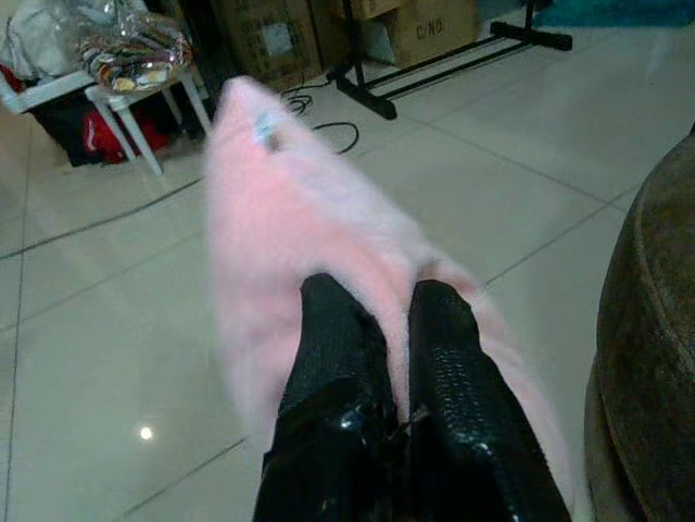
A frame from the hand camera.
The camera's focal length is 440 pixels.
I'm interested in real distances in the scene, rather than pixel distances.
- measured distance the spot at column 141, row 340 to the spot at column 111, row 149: 32.5 inches
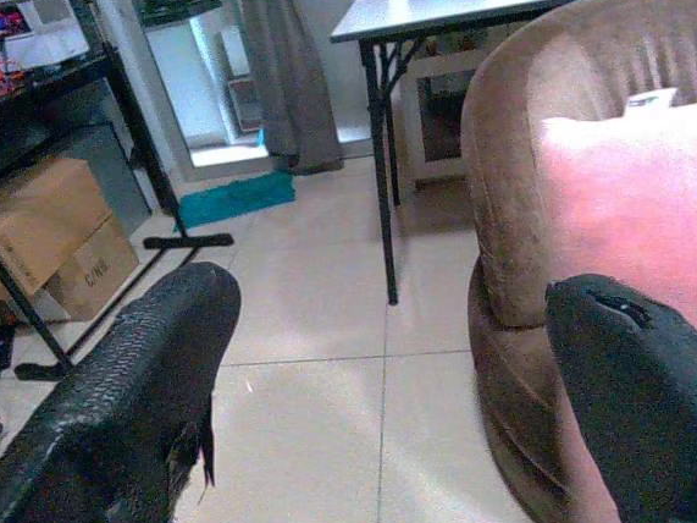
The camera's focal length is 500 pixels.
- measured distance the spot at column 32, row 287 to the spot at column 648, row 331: 59.1 inches
